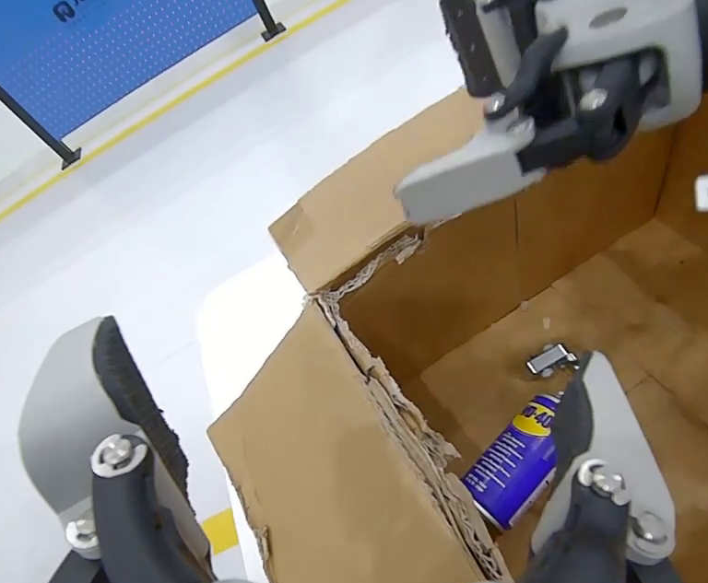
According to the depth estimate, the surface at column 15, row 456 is 57.2 inches from the camera.
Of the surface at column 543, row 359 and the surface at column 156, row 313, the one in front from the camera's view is the surface at column 543, row 359.
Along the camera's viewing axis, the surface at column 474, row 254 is 12.5 inches out.
